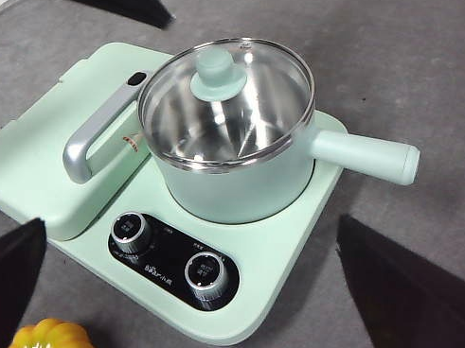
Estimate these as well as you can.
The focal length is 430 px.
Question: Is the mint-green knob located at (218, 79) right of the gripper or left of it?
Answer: right

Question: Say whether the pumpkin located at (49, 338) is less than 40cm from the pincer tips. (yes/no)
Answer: yes

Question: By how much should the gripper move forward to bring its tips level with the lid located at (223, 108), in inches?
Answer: 9.2in

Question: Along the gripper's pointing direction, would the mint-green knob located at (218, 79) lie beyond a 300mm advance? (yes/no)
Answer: no

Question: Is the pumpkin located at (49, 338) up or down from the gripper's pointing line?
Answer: down

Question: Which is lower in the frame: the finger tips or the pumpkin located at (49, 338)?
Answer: the pumpkin located at (49, 338)

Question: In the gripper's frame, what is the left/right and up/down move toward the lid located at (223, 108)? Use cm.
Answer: right 2.6cm, then down 4.1cm

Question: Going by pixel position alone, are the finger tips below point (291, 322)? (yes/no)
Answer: no

